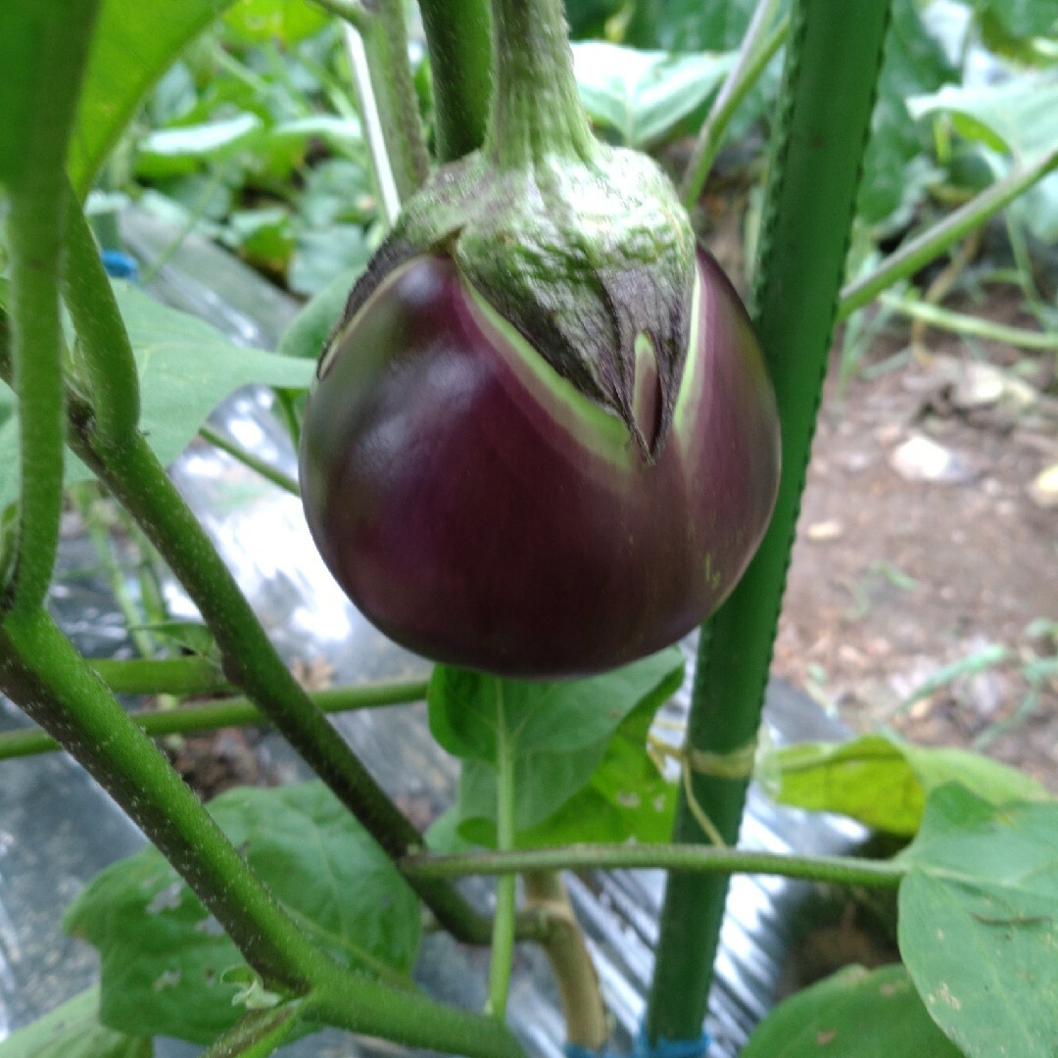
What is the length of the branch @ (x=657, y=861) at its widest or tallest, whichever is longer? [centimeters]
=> about 12 cm
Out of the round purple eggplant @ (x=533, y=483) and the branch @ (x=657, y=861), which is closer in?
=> the round purple eggplant
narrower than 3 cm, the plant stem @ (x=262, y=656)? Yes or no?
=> yes
